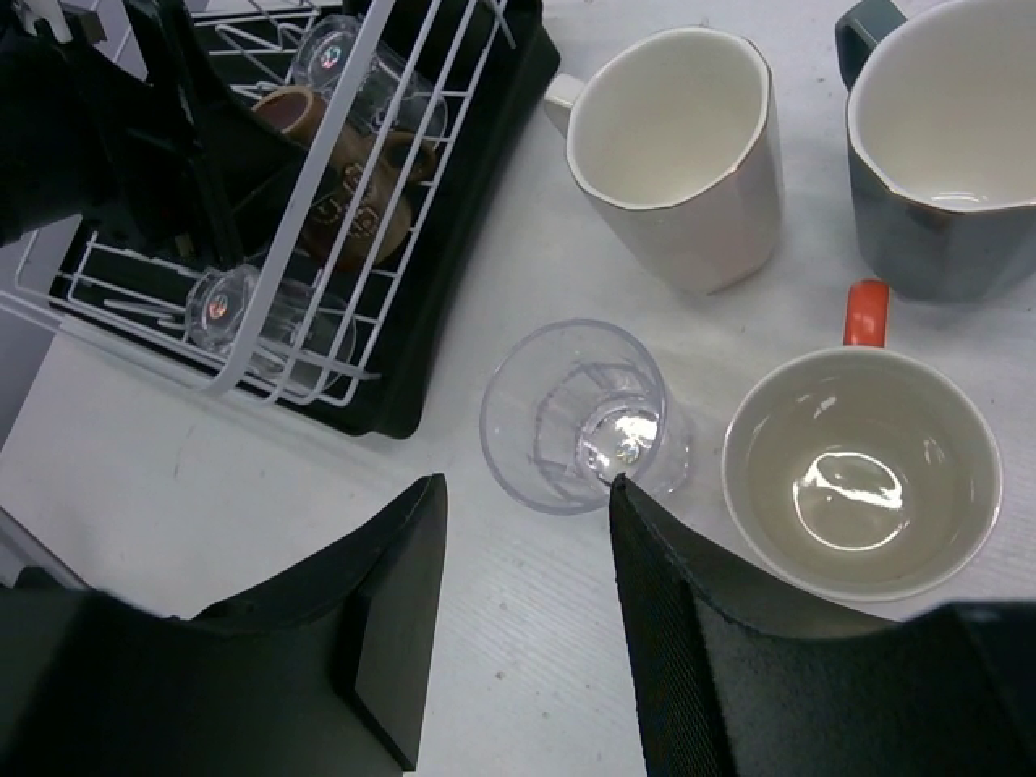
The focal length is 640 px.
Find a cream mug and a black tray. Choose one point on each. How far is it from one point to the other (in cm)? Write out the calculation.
Cream mug: pixel (861, 462), depth ≈ 28.7 cm
Black tray: pixel (386, 405), depth ≈ 36.7 cm
Difference across the image ≈ 23.5 cm
Depth difference = 36.7 − 28.7 = 8.0 cm
Distance = √(difference across the image² + depth difference²) = √(23.5² + 8.0²) = 24.8 cm
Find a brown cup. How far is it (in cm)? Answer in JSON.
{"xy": [293, 109], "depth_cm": 31.6}
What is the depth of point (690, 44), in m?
0.26
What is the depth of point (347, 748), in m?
0.07
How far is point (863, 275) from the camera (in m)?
0.31
